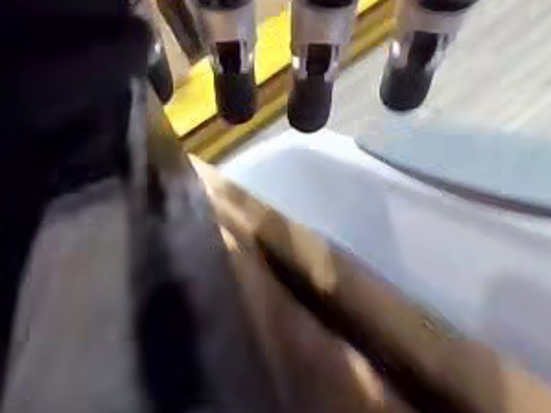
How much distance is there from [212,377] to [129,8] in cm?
6.4

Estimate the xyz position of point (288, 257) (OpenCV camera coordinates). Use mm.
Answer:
(2, 9, 106)

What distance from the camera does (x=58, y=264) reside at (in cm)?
8.1

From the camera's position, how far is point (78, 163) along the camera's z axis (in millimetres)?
87

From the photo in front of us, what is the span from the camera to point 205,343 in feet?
0.233

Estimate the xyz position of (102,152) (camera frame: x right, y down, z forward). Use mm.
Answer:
(-26, -8, 84)

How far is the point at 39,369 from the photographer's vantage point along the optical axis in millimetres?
76

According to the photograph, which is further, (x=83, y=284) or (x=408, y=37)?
(x=408, y=37)

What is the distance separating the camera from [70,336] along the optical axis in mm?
76

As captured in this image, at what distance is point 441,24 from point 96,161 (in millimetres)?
87

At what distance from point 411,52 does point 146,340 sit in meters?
0.101

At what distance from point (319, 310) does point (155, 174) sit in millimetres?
37

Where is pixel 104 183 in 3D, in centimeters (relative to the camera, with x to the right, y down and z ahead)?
(-2.6, -0.3, 8.5)

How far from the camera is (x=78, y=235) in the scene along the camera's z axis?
85 mm

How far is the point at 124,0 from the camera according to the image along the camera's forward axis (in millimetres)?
94

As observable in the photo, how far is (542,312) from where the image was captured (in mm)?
222

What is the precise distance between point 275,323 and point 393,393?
2.0cm

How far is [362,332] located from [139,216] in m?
0.035

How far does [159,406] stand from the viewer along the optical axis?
0.072 meters

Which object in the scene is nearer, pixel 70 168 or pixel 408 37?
pixel 70 168
